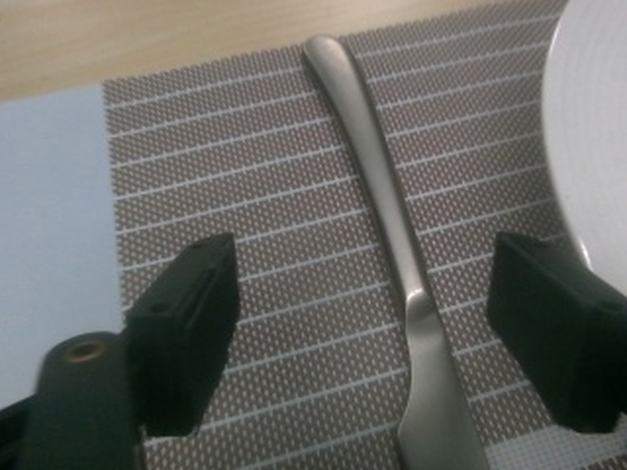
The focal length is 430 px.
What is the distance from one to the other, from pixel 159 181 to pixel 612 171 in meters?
0.135

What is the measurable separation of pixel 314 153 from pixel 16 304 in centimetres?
10.4

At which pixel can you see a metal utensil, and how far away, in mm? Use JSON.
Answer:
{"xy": [398, 265], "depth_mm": 129}

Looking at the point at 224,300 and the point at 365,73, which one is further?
the point at 365,73

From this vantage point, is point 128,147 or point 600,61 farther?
point 128,147

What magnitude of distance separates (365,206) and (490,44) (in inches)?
3.42

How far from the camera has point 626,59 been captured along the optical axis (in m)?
0.123

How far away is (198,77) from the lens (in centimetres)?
16.0

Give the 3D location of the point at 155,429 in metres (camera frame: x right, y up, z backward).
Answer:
(-0.028, -0.035, -0.076)

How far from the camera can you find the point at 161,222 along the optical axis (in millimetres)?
139

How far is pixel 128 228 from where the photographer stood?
138mm

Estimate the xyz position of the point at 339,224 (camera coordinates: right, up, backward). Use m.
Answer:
(0.009, 0.003, -0.137)

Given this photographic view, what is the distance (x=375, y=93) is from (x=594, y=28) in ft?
0.228

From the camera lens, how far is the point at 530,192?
14.0 centimetres

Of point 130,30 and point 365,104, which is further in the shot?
point 130,30

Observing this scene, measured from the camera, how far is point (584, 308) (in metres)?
0.068

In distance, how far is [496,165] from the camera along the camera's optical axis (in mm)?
144

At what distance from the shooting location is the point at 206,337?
3.25 inches
